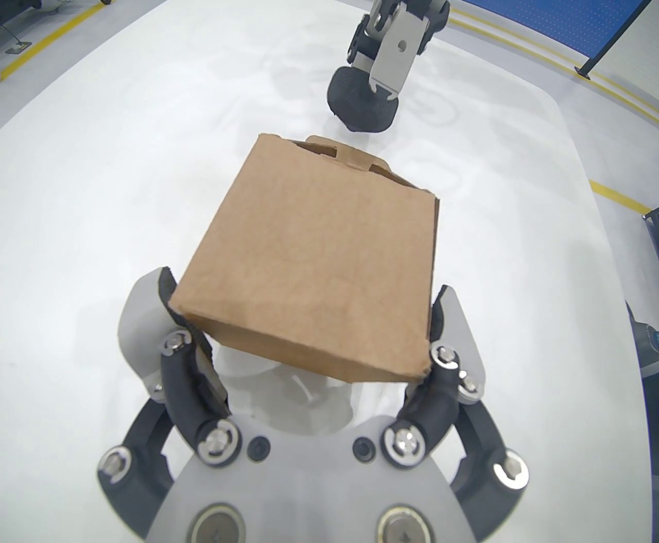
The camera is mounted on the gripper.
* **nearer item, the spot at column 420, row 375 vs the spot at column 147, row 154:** The spot at column 420, row 375.
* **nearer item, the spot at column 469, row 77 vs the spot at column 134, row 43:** The spot at column 134, row 43.
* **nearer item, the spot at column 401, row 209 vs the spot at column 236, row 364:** The spot at column 401, row 209.
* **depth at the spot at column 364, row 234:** 8.5 centimeters.
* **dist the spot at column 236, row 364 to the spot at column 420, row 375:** 10.0 centimeters.
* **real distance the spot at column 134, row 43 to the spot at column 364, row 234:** 34.7 centimeters.
